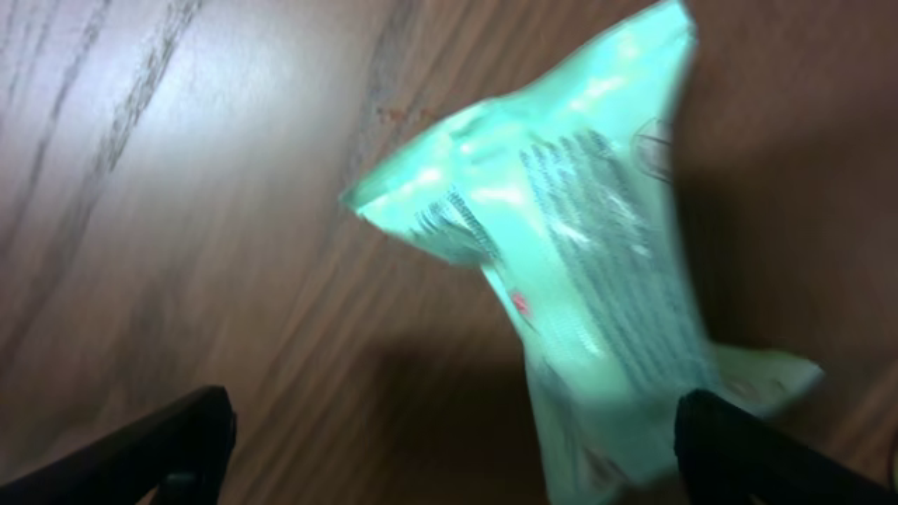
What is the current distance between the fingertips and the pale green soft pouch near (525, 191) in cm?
4.9
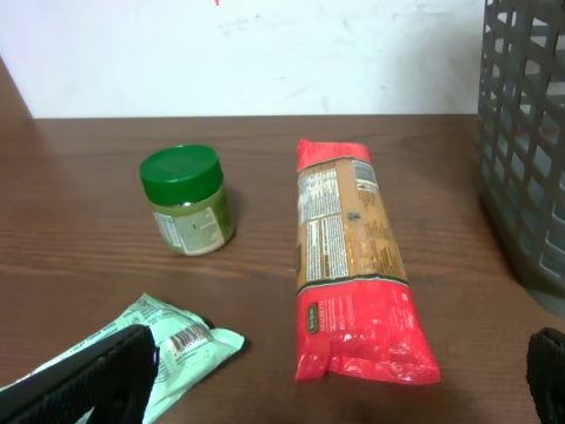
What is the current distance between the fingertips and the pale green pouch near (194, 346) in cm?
17.8
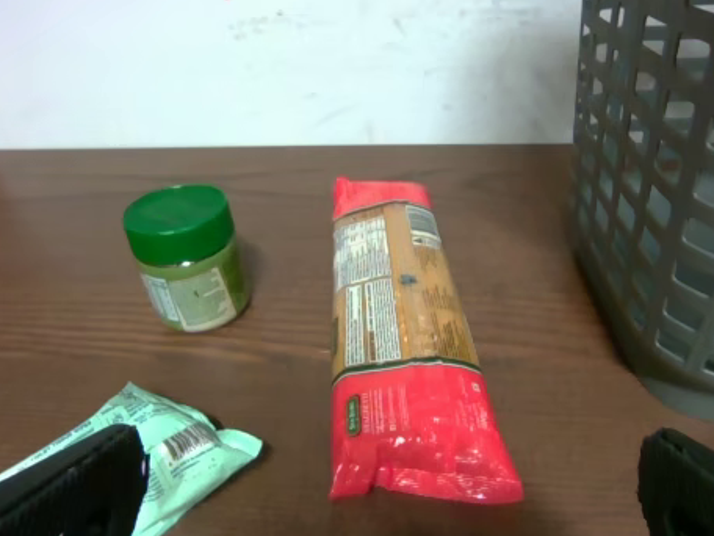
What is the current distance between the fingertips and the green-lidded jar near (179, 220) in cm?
26.7
